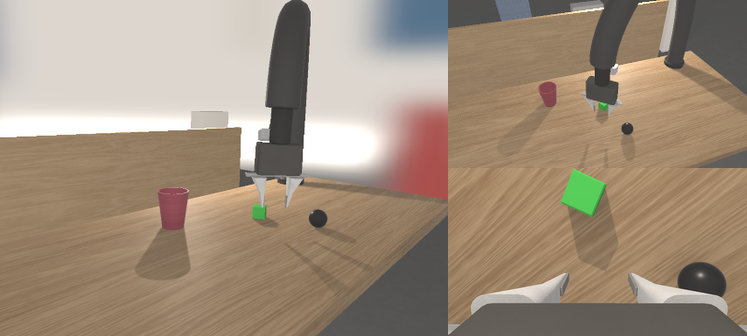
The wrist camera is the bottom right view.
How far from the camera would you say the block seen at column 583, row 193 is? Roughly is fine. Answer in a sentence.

The depth of the block seen at column 583, row 193 is 14 centimeters.

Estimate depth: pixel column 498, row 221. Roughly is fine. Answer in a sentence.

Relative to the camera, pixel column 498, row 221 sits at a depth of 18 centimeters.

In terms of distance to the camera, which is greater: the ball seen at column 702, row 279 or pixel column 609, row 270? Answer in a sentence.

Between the ball seen at column 702, row 279 and pixel column 609, row 270, the greater distance from the camera belongs to pixel column 609, row 270.

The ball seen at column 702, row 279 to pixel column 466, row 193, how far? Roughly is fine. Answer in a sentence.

The 3D distance between the ball seen at column 702, row 279 and pixel column 466, row 193 comes to 23 centimeters.

